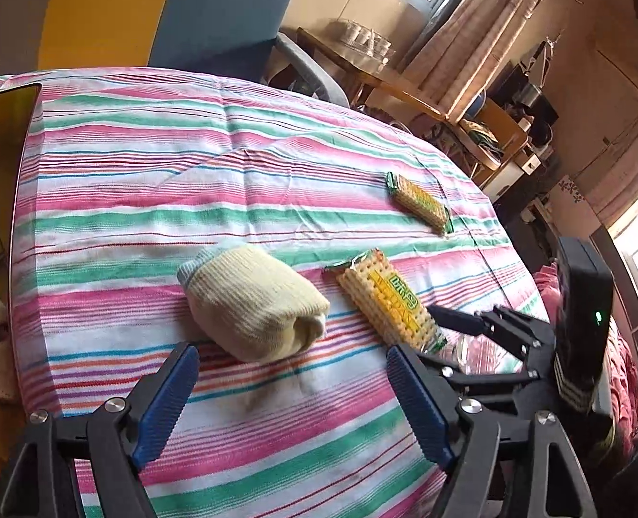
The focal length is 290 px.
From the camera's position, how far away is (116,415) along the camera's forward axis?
0.193ft

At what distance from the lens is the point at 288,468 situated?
125 millimetres

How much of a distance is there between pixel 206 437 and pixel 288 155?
0.892 feet

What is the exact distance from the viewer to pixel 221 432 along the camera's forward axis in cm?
12.3

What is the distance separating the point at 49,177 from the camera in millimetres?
144

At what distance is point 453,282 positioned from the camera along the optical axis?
0.312m

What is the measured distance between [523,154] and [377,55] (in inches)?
48.89

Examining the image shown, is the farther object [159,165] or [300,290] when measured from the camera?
[159,165]

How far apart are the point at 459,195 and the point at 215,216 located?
0.460m

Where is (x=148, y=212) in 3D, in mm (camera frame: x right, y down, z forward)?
(-117, -33, 177)

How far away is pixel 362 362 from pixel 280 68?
1.288m

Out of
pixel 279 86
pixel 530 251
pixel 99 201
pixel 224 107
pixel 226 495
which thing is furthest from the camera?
pixel 530 251

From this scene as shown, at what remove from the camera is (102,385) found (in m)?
0.105

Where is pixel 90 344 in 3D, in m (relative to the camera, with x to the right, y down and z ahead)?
(-0.116, 0.044, 0.112)

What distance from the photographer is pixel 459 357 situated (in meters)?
0.220

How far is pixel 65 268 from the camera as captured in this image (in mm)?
124

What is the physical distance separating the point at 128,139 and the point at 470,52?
1.601 meters

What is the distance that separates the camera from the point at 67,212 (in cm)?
14.2

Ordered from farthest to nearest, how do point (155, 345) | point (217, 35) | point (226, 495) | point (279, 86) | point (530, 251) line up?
point (530, 251)
point (279, 86)
point (217, 35)
point (155, 345)
point (226, 495)

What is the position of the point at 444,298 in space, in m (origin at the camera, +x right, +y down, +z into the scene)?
(0.132, 0.040, 0.284)

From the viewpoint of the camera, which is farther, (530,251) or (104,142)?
(530,251)

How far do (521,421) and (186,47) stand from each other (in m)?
0.975
